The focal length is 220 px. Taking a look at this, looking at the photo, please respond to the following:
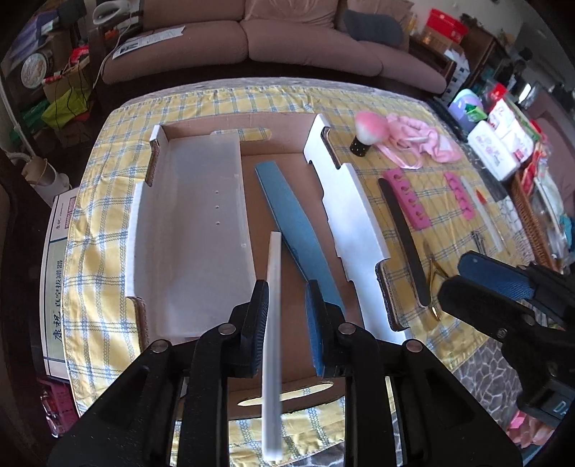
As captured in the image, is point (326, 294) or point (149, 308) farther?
point (326, 294)

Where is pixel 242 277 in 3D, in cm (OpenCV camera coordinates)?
(-3.0, 3.2, 15.0)

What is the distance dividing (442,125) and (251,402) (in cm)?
70.2

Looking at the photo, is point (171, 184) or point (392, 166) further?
point (392, 166)

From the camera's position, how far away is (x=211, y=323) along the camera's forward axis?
13.1 centimetres

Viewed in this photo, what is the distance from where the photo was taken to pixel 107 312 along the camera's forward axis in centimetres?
14.4

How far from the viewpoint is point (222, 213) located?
16.8 centimetres

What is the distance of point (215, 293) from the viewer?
140mm

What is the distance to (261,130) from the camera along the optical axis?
0.735ft

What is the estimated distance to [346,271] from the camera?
19.8 cm

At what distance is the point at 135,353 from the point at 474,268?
0.26 m

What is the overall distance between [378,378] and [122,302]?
205mm

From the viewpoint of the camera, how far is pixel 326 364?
6.4 cm

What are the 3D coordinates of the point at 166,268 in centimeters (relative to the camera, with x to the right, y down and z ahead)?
(-8.4, 2.6, 13.9)

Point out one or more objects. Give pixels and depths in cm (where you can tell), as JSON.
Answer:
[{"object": "blue file", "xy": [298, 230], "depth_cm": 20.4}, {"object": "wicker basket", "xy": [532, 223]}, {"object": "long white nail file", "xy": [272, 287]}, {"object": "clear tray", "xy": [194, 216]}, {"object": "cardboard box", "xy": [345, 201], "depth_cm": 18.9}]

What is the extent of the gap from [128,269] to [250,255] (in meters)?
0.09

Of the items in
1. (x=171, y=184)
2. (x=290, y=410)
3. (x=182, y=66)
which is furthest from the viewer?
(x=182, y=66)

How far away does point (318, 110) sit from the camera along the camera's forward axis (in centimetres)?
32.1
